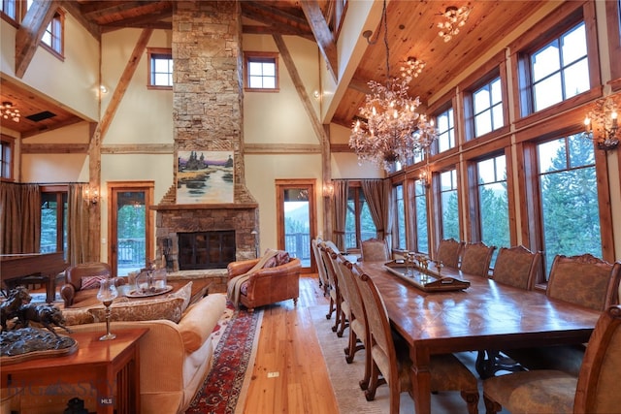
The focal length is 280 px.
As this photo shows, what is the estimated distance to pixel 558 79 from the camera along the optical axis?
3193 mm

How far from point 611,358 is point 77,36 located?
913 centimetres

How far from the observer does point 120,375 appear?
1.66m

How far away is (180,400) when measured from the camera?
6.16 ft

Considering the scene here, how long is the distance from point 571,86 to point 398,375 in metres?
3.52

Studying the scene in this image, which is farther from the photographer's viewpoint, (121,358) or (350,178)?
(350,178)

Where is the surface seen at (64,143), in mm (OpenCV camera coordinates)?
(-5799, -1487, 6609)

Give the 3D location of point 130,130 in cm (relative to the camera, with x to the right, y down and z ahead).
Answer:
(-435, -185, 677)

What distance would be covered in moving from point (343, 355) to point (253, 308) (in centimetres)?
191

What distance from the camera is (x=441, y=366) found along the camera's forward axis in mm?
1672

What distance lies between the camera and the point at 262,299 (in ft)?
14.0

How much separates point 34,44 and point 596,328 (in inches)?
295

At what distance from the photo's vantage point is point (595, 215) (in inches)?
114

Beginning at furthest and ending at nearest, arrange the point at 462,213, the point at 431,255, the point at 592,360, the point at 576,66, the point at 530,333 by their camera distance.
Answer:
1. the point at 431,255
2. the point at 462,213
3. the point at 576,66
4. the point at 530,333
5. the point at 592,360

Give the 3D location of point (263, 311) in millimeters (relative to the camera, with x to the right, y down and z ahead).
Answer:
(-727, 1619, 4332)

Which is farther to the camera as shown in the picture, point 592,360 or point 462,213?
point 462,213

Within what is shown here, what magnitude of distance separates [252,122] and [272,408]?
247 inches

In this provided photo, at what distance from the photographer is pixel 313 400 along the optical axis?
2.16 meters

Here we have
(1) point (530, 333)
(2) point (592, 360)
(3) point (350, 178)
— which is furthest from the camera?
(3) point (350, 178)

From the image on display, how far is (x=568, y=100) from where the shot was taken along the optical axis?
2979mm

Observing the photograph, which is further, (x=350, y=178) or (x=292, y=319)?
(x=350, y=178)

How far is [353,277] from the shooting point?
209 cm

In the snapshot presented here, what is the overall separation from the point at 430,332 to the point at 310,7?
544 cm
